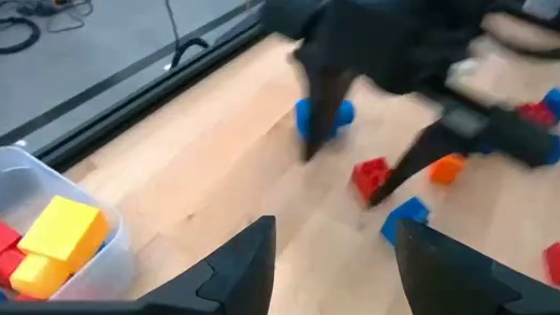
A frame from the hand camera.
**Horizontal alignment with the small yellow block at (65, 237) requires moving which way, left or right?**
Left, no doubt.

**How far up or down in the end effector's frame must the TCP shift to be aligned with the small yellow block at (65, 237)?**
You'd move 0.052 m down.

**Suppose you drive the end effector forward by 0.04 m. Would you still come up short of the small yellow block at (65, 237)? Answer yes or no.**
Yes.

